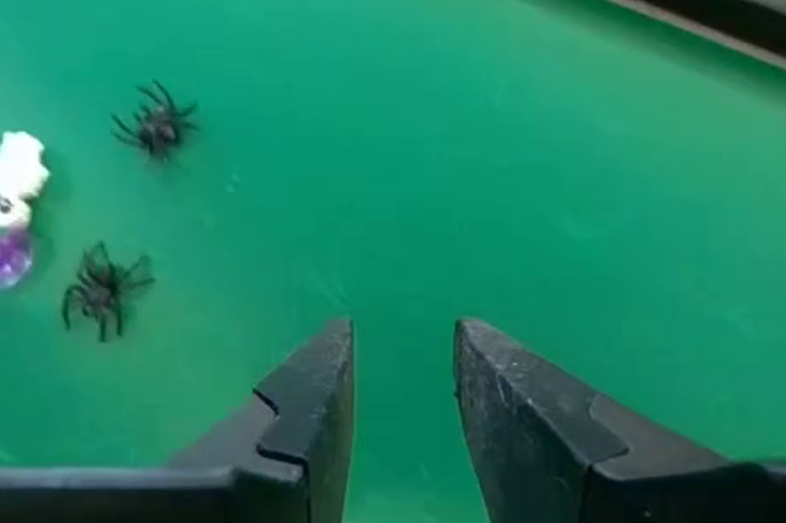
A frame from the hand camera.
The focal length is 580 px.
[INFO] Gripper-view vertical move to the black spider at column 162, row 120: up
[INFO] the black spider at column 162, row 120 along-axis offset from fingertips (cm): 12
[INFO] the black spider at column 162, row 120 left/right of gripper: left
